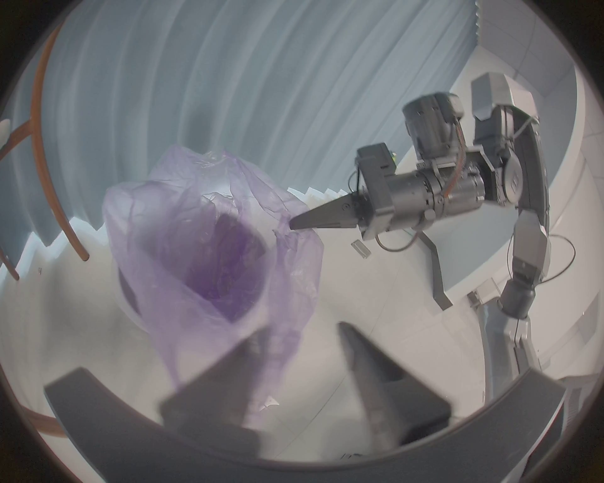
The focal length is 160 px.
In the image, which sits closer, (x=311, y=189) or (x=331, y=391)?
(x=331, y=391)

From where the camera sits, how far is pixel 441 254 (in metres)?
1.32

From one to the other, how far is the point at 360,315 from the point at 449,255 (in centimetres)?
127.5

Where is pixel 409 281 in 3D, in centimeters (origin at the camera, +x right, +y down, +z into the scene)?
(68.2, 24.7, 89.6)

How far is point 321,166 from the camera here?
34.56 inches

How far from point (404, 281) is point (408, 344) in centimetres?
40.5

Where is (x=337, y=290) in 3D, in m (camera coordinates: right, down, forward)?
(0.136, 0.182, 0.599)

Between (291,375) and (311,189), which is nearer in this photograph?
(291,375)

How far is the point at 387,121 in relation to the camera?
2.770 feet

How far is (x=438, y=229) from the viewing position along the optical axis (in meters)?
1.52

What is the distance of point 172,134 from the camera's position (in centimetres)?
34.0

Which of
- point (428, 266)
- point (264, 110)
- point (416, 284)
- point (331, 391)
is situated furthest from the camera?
point (428, 266)

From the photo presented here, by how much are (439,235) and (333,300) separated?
177.7 cm

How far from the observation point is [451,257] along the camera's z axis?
1088 millimetres

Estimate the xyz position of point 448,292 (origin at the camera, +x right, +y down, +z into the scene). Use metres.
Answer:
(0.969, 0.329, 0.818)

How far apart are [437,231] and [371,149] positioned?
6.675 feet

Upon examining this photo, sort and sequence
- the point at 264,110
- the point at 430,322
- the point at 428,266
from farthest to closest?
the point at 428,266 > the point at 430,322 > the point at 264,110

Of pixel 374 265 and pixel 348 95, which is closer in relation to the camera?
pixel 348 95

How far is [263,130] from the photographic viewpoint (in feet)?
1.66

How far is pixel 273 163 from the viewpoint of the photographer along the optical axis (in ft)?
2.23

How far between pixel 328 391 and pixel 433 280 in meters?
1.26

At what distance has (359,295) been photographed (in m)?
0.63

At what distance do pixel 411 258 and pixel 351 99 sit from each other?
1.17 meters
